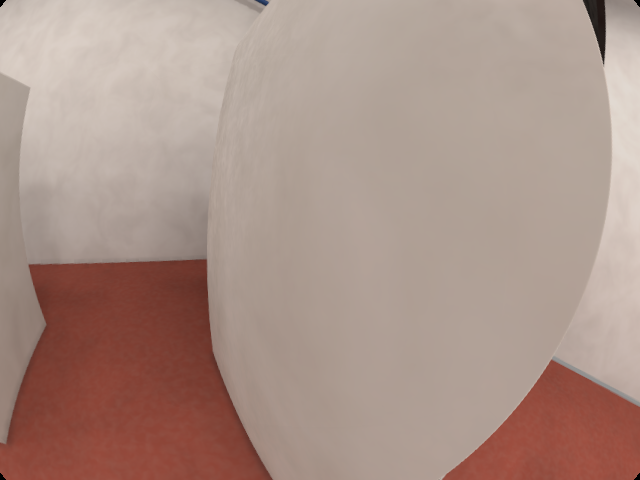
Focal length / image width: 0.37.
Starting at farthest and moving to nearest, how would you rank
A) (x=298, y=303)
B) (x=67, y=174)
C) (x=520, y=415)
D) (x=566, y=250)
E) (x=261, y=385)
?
1. (x=67, y=174)
2. (x=520, y=415)
3. (x=261, y=385)
4. (x=298, y=303)
5. (x=566, y=250)

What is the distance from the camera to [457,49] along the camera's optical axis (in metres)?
0.121

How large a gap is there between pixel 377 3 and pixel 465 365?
0.369 m

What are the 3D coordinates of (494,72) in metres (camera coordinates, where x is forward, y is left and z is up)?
(0.103, -0.120, 0.115)

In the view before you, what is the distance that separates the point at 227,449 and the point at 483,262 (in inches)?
44.21

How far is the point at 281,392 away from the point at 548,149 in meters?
0.516

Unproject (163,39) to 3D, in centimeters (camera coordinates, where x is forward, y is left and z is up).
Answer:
(145.1, 161.9, 207.4)

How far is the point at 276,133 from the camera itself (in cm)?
38.0

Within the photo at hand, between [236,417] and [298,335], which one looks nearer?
[298,335]

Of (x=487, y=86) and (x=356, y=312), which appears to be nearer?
(x=487, y=86)

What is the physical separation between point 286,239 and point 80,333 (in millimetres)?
1737

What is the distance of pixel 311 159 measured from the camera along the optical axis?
0.954ft

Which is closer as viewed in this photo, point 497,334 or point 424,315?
point 497,334

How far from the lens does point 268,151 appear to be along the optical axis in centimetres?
40.8

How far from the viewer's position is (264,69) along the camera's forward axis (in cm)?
45.2

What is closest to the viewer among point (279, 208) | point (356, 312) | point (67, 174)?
point (356, 312)

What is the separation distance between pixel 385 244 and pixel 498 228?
0.097 m

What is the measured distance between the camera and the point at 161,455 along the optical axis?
519 millimetres

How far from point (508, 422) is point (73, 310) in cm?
303.5

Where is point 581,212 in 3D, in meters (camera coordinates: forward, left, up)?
(0.073, -0.143, 0.015)

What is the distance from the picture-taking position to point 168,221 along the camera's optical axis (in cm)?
217.4

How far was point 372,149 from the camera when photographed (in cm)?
20.6

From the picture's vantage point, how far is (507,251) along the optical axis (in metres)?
0.115
